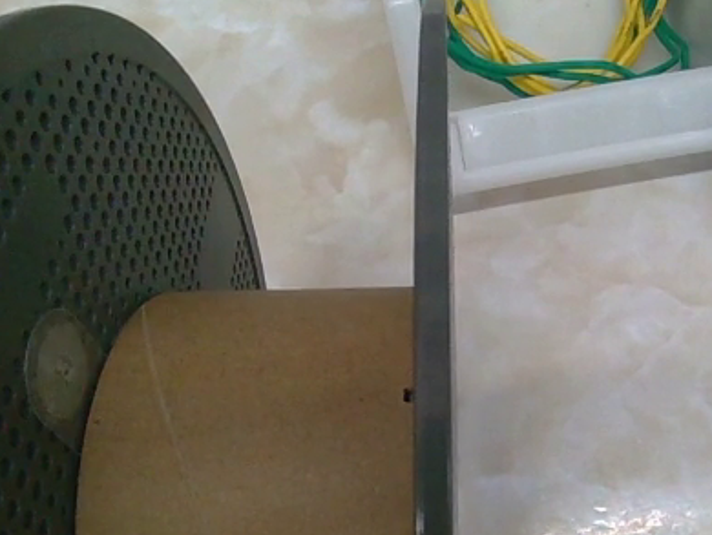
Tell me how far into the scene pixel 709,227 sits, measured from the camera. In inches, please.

about 10.3 in

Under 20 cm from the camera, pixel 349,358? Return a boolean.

true

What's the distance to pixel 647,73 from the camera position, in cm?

about 26.7 cm

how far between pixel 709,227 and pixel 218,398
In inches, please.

about 8.3 in

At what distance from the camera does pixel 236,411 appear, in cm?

about 12.4 cm

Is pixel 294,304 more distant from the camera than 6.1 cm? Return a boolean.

true

